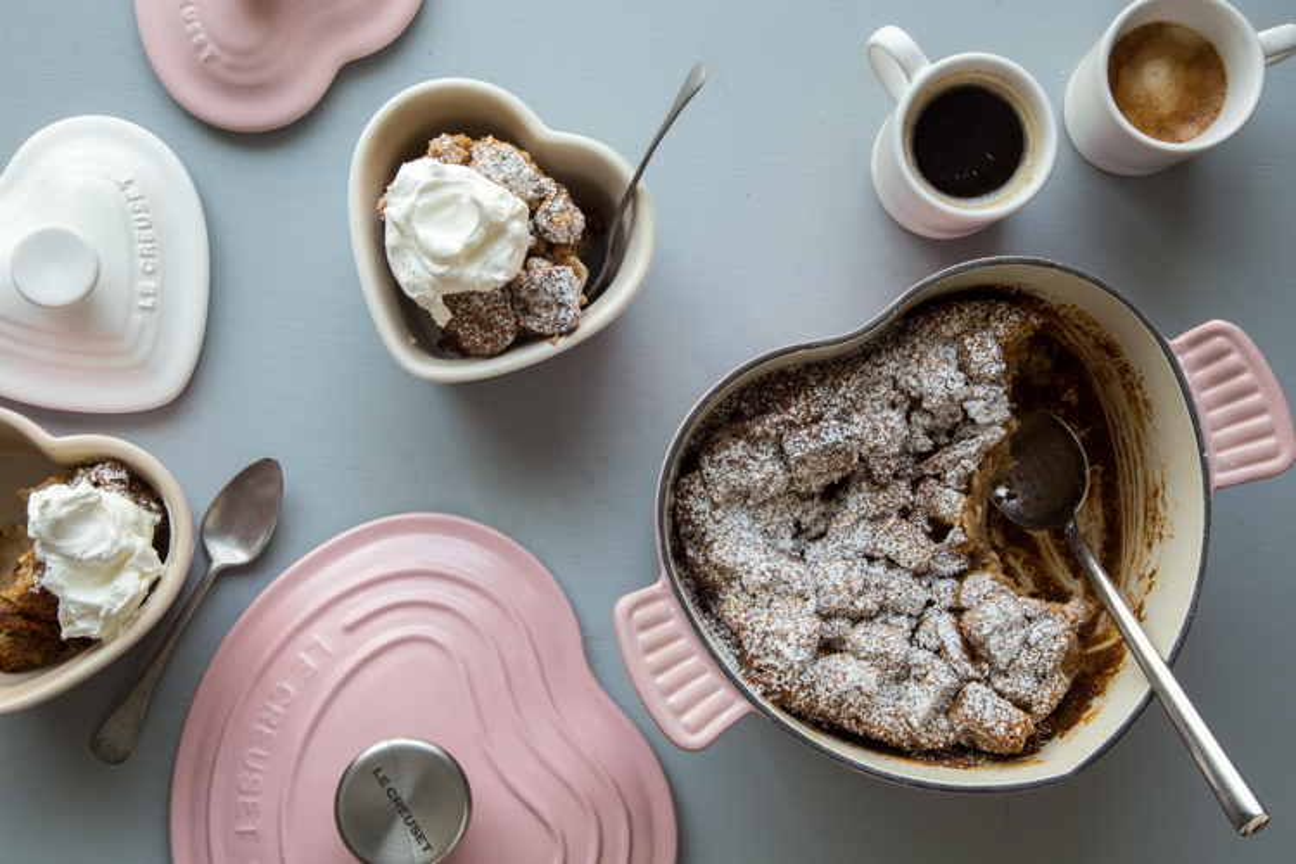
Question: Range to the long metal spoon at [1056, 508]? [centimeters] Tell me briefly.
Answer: The long metal spoon at [1056, 508] appears at a camera distance of 38.4 centimeters.

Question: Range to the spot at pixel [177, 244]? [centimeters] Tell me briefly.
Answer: The spot at pixel [177, 244] appears at a camera distance of 39.7 centimeters.

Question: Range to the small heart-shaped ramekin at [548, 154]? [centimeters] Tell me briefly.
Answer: The small heart-shaped ramekin at [548, 154] appears at a camera distance of 36.5 centimeters.

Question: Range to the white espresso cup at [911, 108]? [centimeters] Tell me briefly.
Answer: The white espresso cup at [911, 108] appears at a camera distance of 37.8 centimeters.

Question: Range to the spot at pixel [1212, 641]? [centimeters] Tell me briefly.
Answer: The spot at pixel [1212, 641] appears at a camera distance of 41.2 centimeters.

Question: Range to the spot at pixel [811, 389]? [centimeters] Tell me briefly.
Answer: The spot at pixel [811, 389] appears at a camera distance of 36.6 centimeters.

